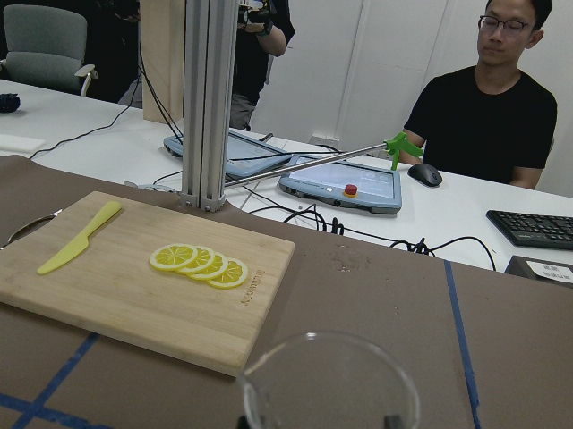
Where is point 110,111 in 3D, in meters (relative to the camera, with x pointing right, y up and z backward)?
(-0.575, 0.332, -1.345)

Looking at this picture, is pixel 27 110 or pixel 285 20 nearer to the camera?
pixel 27 110

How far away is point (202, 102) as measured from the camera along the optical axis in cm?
58.8

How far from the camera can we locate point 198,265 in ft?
1.672

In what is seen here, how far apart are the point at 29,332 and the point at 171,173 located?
0.628 meters

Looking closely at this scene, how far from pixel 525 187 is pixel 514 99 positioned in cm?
29.5

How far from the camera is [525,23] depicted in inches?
49.42

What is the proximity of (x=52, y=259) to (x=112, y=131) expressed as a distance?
0.791 meters

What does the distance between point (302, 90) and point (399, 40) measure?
1.989 feet

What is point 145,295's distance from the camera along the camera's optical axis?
0.468m

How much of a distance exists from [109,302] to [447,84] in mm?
1408

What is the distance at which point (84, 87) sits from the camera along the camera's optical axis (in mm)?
2304

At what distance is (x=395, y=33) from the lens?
88.13 inches

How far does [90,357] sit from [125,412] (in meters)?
0.074

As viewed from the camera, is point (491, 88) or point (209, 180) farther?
point (491, 88)

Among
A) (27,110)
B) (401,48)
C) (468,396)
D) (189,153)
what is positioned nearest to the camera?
(468,396)

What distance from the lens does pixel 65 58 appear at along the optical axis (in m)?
2.355

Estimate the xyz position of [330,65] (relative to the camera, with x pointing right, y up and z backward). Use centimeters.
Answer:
(24.9, 84.9, -238.0)

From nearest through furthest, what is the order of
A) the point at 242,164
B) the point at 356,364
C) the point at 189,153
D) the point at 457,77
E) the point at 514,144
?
the point at 356,364, the point at 189,153, the point at 242,164, the point at 514,144, the point at 457,77

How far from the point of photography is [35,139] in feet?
3.474

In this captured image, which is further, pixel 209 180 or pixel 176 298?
pixel 209 180

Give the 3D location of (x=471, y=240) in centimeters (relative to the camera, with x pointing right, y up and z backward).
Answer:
(41.4, -6.3, -93.2)

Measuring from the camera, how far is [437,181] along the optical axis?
3.834 feet
